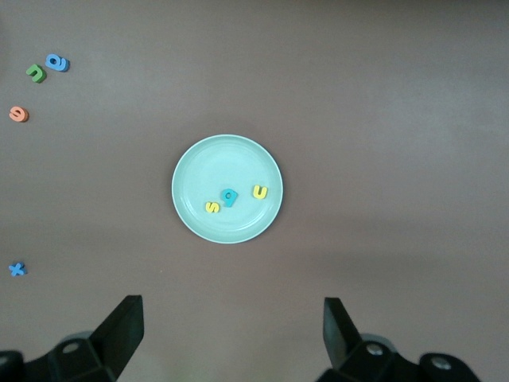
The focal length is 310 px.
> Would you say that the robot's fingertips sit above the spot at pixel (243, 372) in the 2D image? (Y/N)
Y
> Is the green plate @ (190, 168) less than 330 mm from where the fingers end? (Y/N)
N
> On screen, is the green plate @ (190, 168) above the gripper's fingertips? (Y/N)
Y
